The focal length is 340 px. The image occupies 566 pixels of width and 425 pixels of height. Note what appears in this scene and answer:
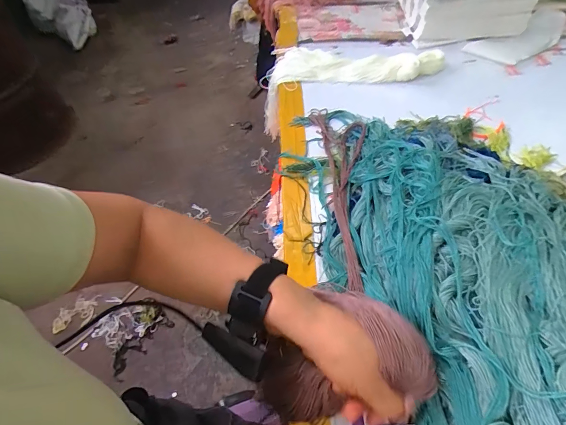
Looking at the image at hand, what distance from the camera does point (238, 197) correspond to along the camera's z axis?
50.87 inches

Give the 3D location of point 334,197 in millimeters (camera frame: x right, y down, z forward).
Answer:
(73, -22, 481)

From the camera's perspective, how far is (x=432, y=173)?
40.2cm

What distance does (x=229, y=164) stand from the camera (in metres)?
1.410

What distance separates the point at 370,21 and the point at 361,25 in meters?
0.028

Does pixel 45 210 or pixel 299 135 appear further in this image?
pixel 299 135

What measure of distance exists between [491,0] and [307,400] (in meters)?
0.848

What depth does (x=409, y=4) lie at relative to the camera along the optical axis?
0.788 meters

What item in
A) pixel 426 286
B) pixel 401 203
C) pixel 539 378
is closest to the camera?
pixel 539 378

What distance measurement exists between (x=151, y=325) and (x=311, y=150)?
0.780m

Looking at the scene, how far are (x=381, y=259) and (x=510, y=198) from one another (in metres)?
0.149

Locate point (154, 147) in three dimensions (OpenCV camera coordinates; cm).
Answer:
(-57.4, -28.8, 149.1)

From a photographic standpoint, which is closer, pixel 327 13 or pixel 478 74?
pixel 478 74

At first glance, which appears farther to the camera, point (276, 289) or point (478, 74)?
point (478, 74)

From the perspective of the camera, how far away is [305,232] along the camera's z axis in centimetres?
45.2

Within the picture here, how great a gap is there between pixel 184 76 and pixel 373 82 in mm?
1397

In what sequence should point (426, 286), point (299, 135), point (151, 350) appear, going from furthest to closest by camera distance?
1. point (151, 350)
2. point (299, 135)
3. point (426, 286)

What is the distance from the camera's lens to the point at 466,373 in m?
0.300

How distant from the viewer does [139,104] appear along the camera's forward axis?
5.278 feet

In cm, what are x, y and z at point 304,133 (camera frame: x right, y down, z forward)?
(3.7, -13.5, 57.5)

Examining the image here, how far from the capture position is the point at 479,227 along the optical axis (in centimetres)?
34.8

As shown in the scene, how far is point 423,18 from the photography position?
73.8cm

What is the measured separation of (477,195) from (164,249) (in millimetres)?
329
